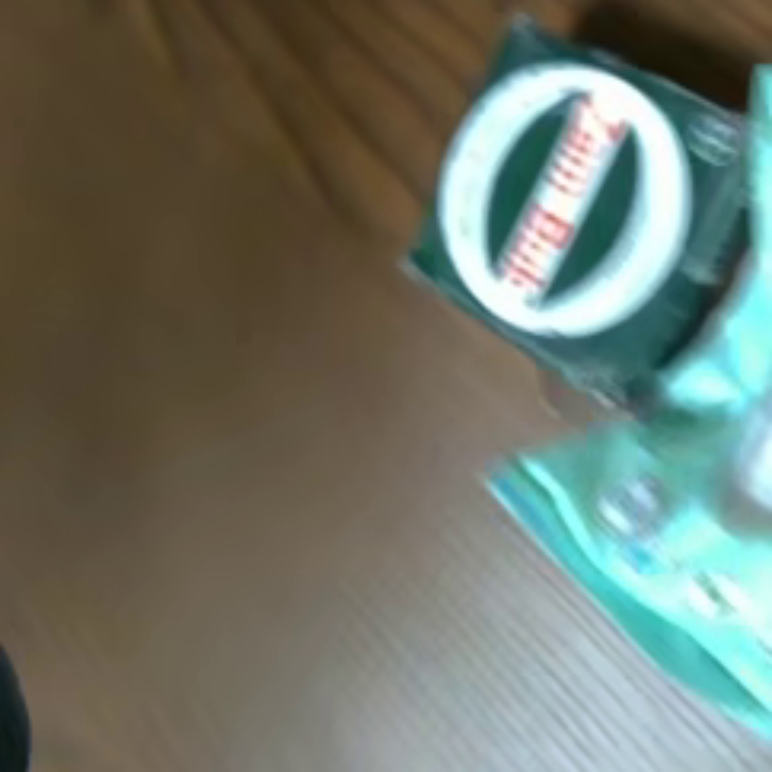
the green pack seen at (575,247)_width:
66 millimetres
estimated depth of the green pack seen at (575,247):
215 millimetres
